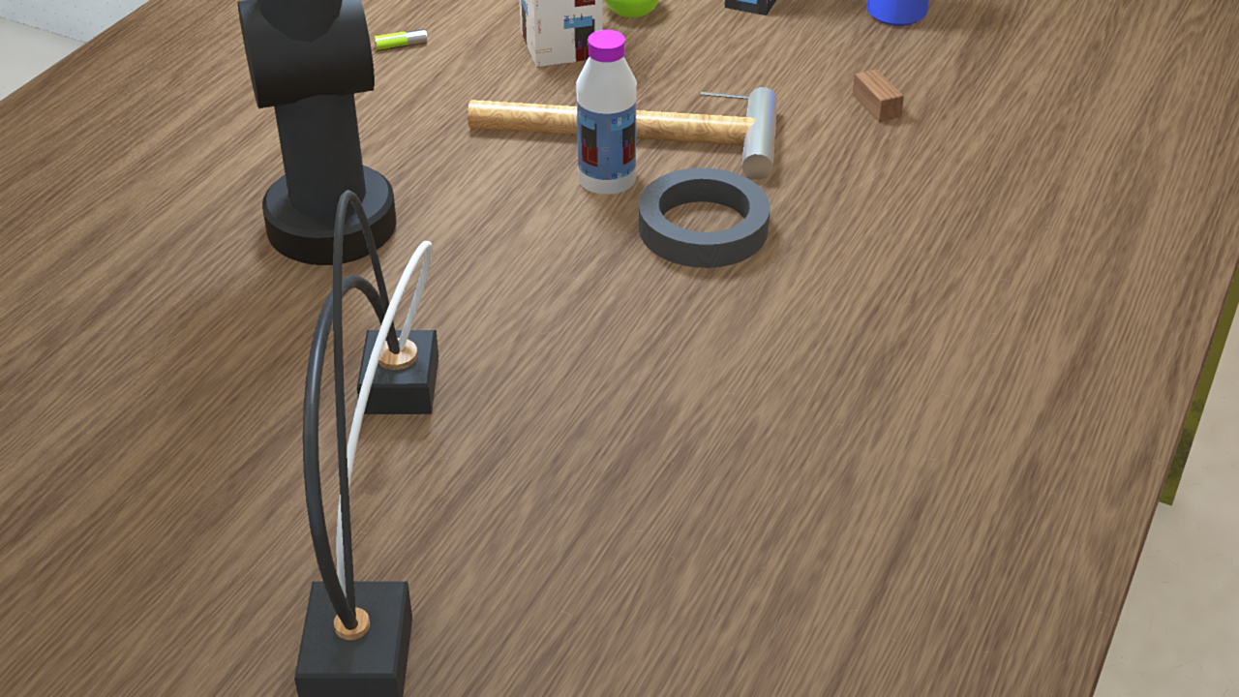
Is the bottle at <606, 117>'s width bigger than 0.08 ft?
A. No
B. Yes

B

Determine whether the roll of tape at <704, 243> is narrower than 0.7 ft.
A. No
B. Yes

B

Tell me: the battery at <401, 40> or the roll of tape at <704, 243>, which is nearer the camera?
A. the battery
B. the roll of tape

B

